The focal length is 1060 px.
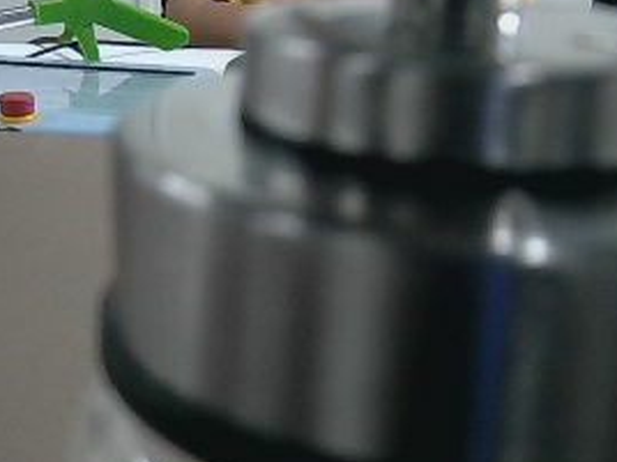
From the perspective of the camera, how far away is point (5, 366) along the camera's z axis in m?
0.372

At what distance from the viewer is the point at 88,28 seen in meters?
1.047

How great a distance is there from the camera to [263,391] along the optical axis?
1.012 ft

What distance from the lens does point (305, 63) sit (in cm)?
35.6

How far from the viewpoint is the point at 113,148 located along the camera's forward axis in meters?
0.514

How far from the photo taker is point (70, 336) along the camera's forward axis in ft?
1.293

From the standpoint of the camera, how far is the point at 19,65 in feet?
3.490

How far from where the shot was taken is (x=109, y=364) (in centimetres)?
35.8

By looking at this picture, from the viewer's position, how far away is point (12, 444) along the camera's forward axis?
1.075 feet
